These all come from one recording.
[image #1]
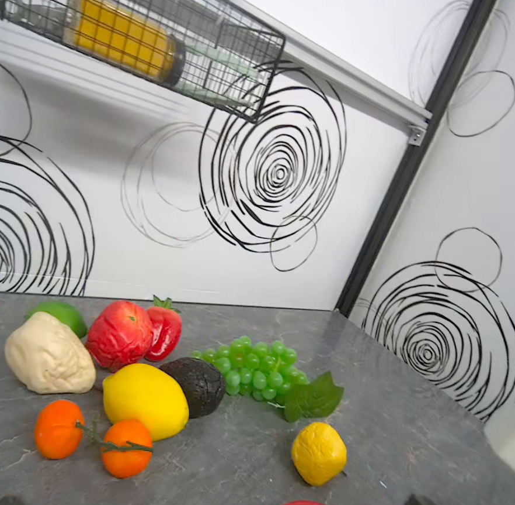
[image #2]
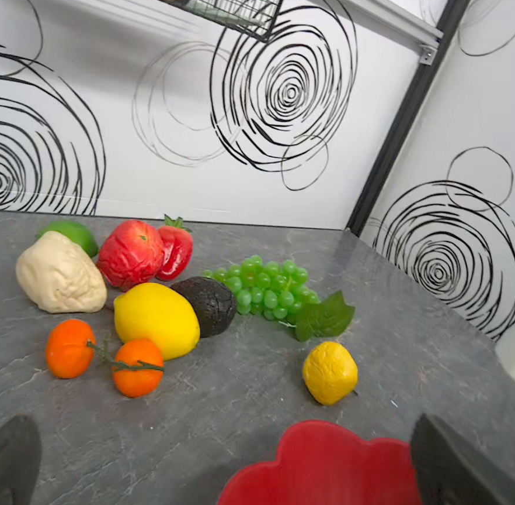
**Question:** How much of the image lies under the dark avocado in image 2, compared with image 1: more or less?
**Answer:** More

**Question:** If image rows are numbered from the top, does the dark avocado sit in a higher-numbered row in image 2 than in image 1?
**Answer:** No

